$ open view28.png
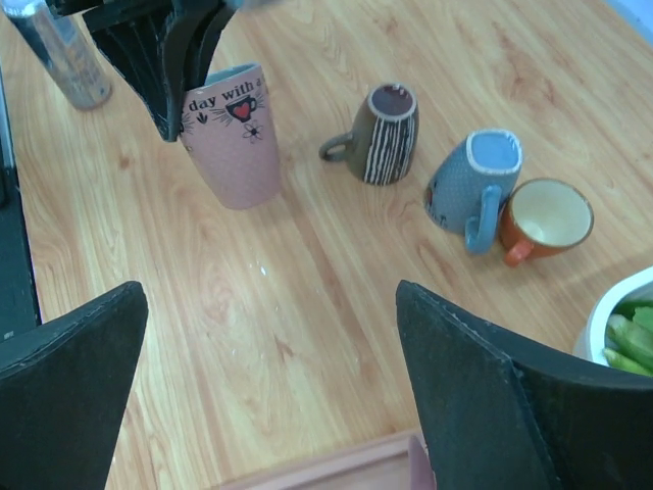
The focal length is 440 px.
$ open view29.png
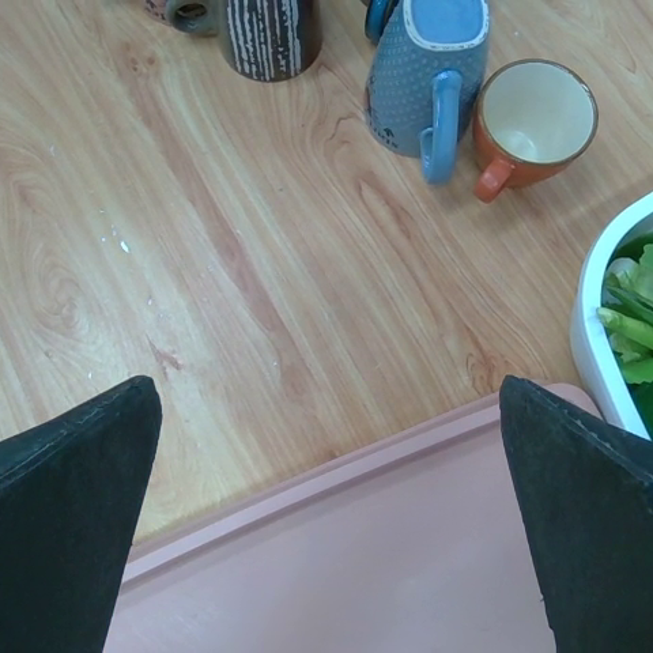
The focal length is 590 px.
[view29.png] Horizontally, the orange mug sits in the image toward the right.
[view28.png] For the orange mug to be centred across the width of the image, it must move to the left.
